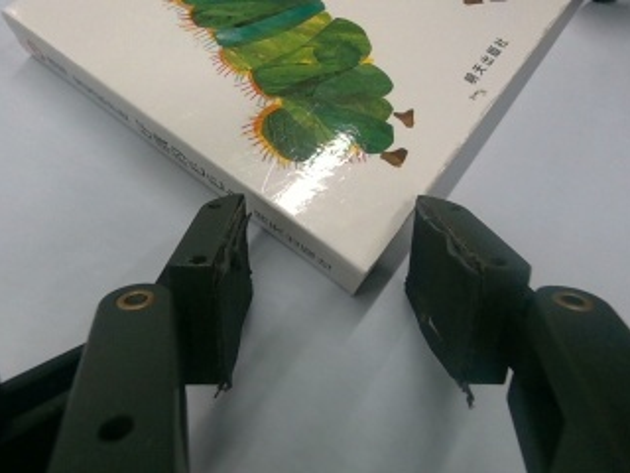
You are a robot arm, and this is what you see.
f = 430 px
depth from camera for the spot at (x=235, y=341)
Maybe 84 mm.
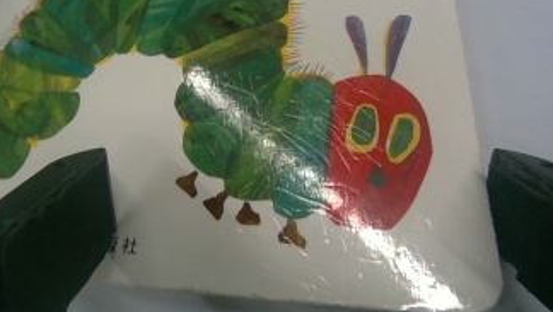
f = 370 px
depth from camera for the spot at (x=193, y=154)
Maybe 92 mm.
